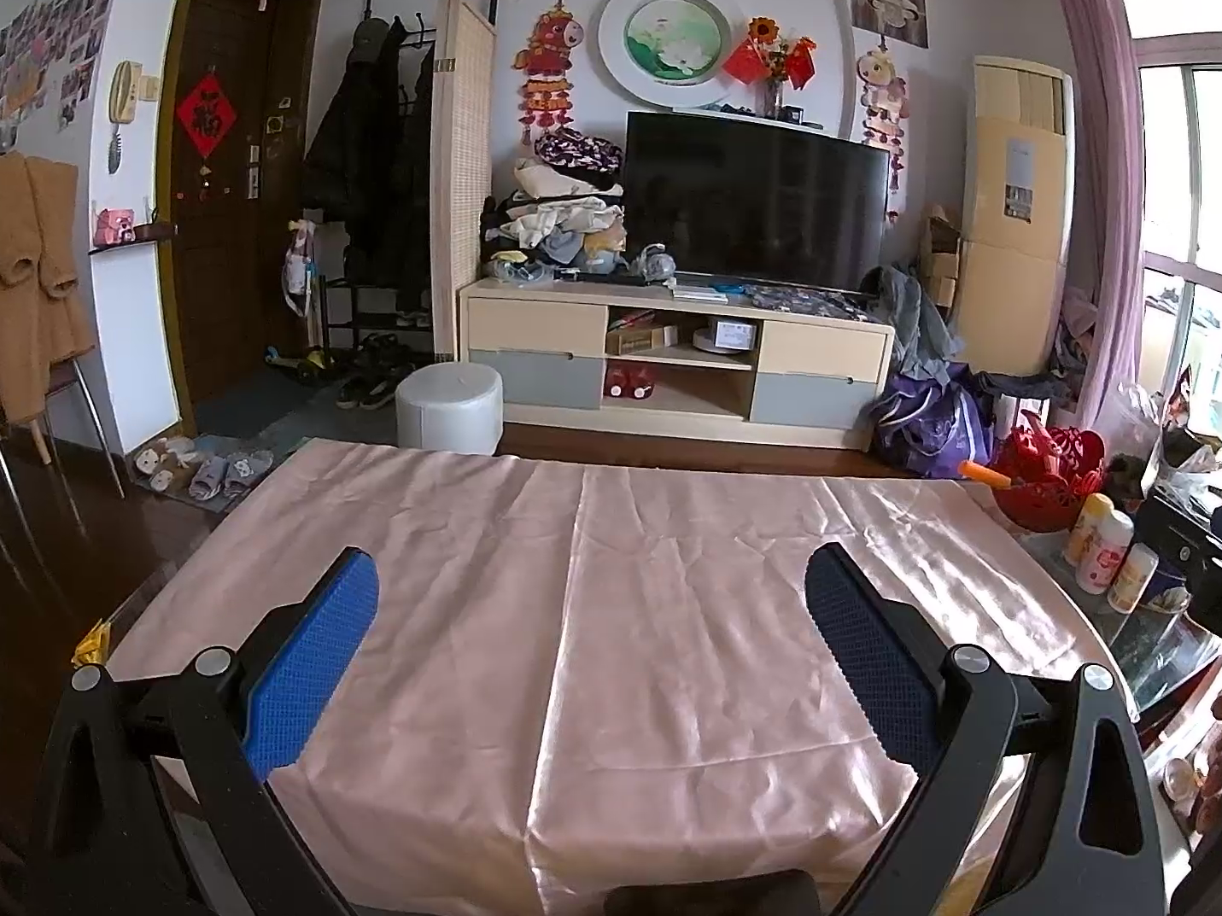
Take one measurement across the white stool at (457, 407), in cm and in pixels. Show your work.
True size ≈ 30.7 cm
Edges: (395, 403), (503, 411)
Size in the image = √((503 - 395)² + (411 - 403)²) = 108 px
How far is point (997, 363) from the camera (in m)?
1.60
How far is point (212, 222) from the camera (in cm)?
170.5
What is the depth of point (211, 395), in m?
1.85
